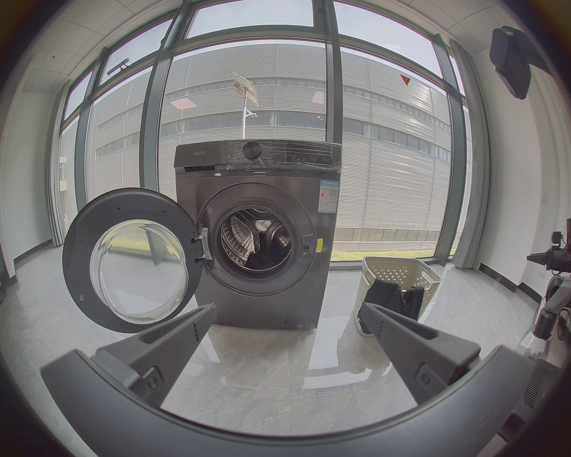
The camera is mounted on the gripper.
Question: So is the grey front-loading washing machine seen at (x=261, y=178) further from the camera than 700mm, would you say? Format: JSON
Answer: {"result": false}

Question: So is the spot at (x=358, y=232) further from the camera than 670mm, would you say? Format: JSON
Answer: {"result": true}

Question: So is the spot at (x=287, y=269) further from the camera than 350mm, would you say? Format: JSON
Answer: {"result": true}

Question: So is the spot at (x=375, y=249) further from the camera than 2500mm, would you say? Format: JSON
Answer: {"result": false}

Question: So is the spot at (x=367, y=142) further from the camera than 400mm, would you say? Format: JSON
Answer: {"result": true}

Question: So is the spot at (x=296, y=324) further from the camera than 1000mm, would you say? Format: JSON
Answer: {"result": false}

